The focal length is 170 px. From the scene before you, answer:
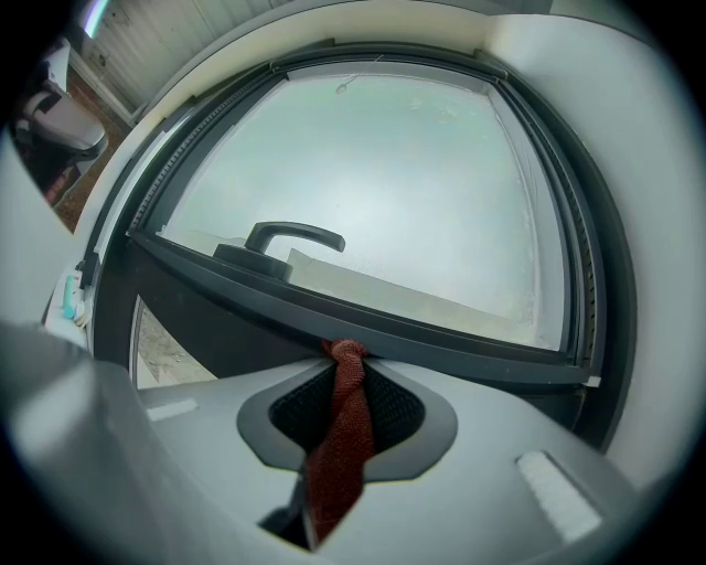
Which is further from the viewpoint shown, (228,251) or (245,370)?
(228,251)

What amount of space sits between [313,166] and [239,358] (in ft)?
0.946

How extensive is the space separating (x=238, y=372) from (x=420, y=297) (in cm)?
19.5

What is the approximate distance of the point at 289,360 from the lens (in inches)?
4.35

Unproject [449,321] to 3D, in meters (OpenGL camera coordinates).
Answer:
(0.109, -0.051, -0.171)

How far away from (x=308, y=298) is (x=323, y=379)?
0.062m

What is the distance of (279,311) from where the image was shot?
0.349 feet

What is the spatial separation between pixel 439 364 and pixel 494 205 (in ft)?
0.841

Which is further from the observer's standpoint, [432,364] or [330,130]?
[330,130]

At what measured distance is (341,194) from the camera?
0.226 m

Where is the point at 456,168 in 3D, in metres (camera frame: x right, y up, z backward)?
(0.170, 0.179, -0.221)

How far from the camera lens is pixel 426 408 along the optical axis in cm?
5.3

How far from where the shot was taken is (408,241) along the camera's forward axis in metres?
0.199

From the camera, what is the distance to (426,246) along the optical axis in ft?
0.638

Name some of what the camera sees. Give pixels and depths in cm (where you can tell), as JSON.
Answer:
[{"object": "rail", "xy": [464, 340], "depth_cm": 10.8}, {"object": "red cloth", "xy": [344, 432]}]

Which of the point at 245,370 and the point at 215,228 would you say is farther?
the point at 215,228

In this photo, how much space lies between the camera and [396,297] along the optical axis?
0.184 meters

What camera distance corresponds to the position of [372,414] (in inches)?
3.64
